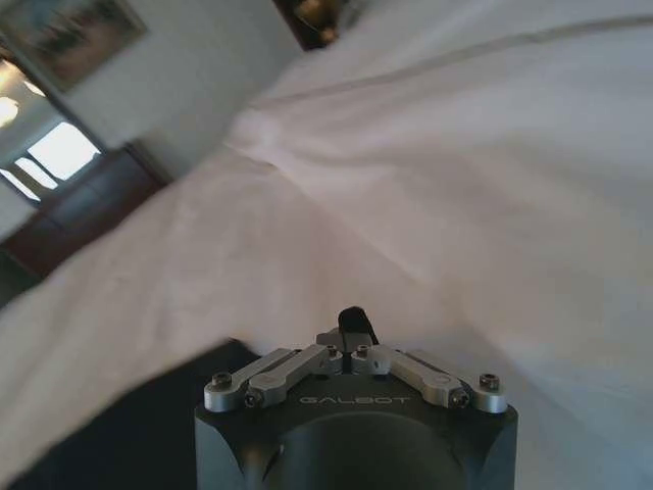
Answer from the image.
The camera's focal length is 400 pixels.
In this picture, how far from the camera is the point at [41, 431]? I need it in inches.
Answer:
18.4 inches
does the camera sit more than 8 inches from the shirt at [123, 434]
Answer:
yes
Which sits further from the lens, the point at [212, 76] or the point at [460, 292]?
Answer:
the point at [212, 76]
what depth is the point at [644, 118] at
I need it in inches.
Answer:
6.7 inches
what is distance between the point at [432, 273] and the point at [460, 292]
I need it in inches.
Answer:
1.0 inches
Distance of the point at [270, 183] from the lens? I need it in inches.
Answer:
28.7 inches
